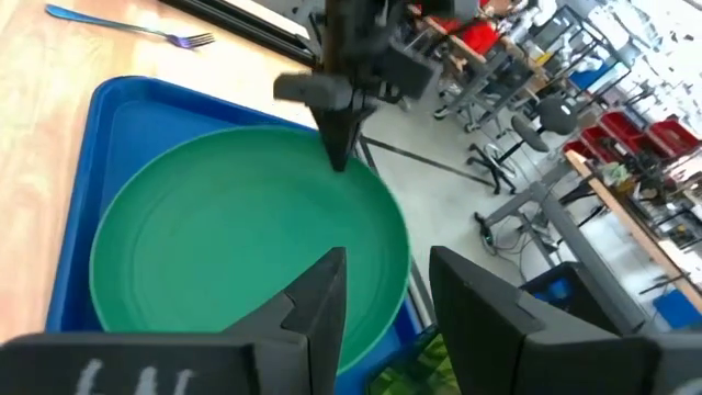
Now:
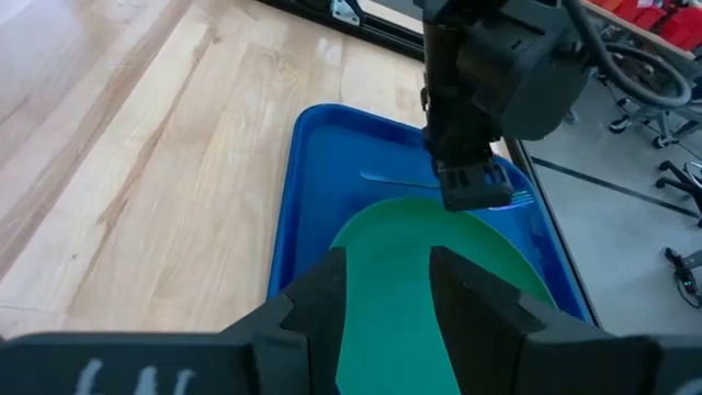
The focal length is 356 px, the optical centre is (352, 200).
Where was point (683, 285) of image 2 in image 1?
[486, 240]
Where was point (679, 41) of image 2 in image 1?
[475, 46]
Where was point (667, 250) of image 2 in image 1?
[475, 214]
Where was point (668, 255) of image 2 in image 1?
[476, 217]
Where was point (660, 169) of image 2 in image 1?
[469, 150]
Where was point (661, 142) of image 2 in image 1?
[470, 127]
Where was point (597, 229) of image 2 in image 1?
[427, 201]
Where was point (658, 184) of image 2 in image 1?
[468, 162]
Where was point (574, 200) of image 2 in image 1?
[409, 177]
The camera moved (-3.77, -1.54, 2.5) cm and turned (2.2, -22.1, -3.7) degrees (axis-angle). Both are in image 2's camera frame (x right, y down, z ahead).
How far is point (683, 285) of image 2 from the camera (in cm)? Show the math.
Match in image 1: (486, 240)
Lens distortion: small
Corrected for the turn = (486, 240) rotated by (-2.2, 22.1, 3.7) degrees = (678, 283)
Parallax in x = 678 − 683 = -5 px, too small to triangulate
Estimated depth ≈ 222.9 cm
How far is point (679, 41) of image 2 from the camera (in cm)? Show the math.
Match in image 1: (475, 46)
Lens distortion: small
Corrected for the turn = (475, 46) rotated by (-2.2, 22.1, 3.7) degrees = (672, 40)
Parallax in x = 672 − 679 = -7 px, too small to triangulate
Estimated depth ≈ 253.1 cm
